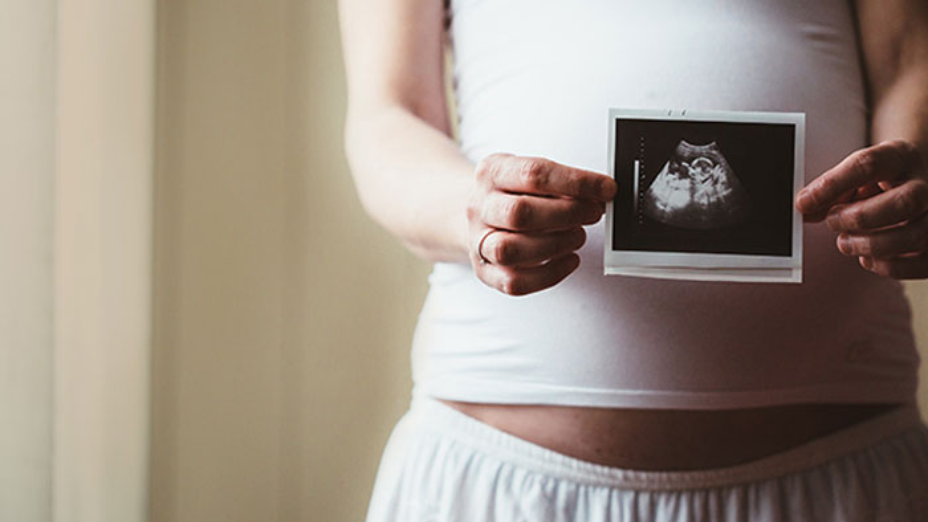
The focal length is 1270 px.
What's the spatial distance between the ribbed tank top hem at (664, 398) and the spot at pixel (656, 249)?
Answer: About 0.095 m.
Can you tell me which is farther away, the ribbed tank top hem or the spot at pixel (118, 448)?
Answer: The spot at pixel (118, 448).
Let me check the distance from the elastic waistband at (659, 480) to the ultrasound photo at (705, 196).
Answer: About 0.170 m.
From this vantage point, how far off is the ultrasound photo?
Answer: About 0.716 m.
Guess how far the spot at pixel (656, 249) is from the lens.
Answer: About 0.715 m.
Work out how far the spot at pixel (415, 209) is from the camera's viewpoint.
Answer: About 0.782 m.
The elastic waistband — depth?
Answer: About 0.747 m.
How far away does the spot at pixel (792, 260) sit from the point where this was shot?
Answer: About 0.720 m.
